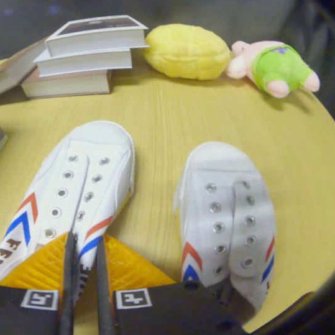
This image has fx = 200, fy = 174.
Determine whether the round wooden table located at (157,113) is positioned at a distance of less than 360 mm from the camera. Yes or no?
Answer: yes
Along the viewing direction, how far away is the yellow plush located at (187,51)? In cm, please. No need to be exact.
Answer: 29 cm
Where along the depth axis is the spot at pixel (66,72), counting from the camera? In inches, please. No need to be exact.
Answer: 11 in
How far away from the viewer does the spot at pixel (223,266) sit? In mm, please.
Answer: 126 mm
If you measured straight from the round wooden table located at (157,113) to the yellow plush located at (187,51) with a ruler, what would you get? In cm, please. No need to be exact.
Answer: 14 cm
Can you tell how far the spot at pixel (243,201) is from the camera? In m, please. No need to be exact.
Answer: 0.15 m
